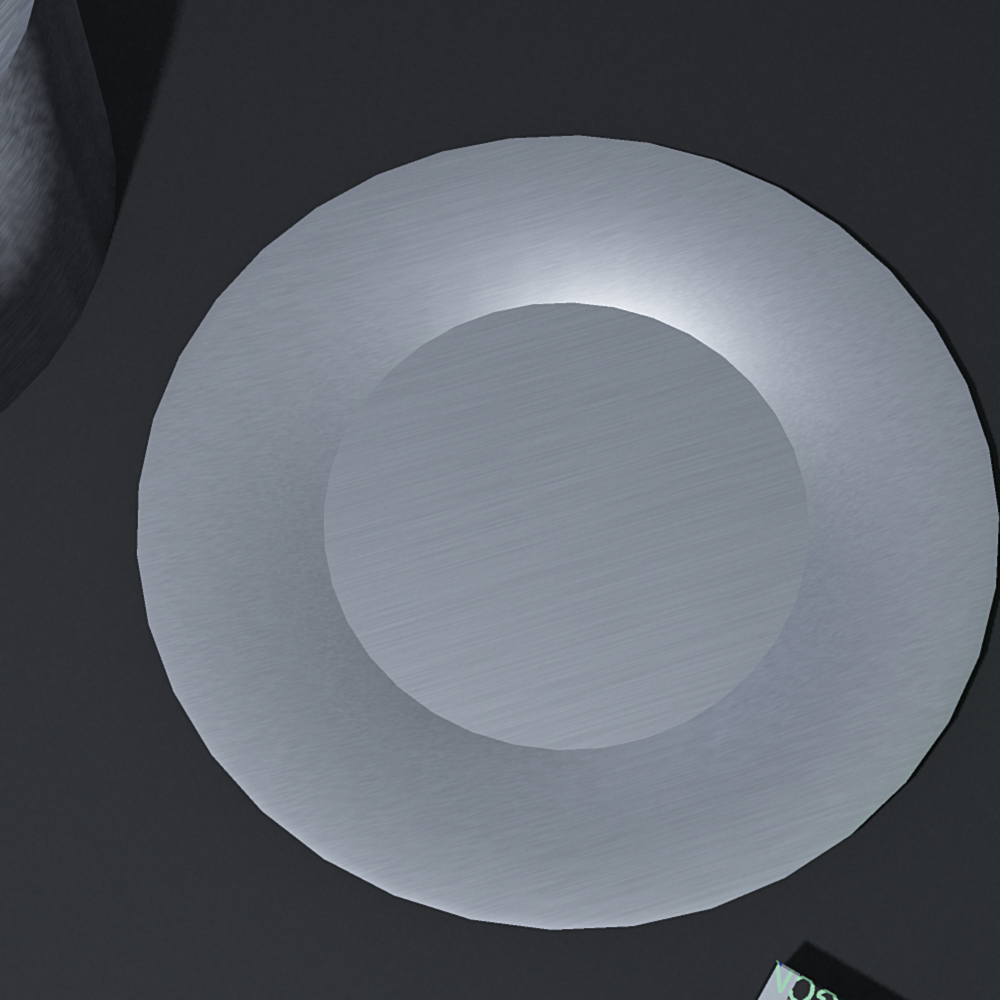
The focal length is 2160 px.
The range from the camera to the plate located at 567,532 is 57.7 centimetres.
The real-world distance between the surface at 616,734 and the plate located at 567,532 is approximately 5.7 centimetres.
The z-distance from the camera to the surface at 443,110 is 63.5 centimetres.
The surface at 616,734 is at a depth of 55.5 centimetres.
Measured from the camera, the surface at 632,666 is 56.2 centimetres away.
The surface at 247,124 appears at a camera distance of 63.4 centimetres.
